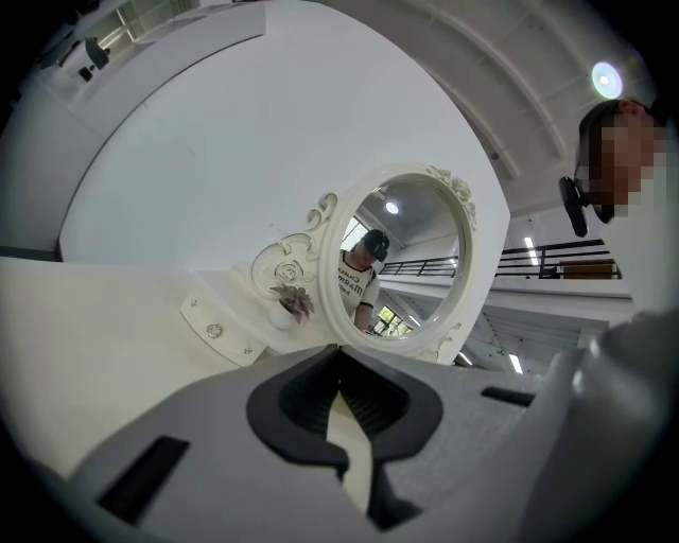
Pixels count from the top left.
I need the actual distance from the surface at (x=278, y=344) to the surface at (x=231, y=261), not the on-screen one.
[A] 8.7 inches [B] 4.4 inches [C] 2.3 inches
[A]
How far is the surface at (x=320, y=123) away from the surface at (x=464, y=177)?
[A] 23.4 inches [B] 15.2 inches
[A]
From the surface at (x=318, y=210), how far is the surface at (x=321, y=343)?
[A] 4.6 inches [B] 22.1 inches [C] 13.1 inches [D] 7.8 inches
[C]
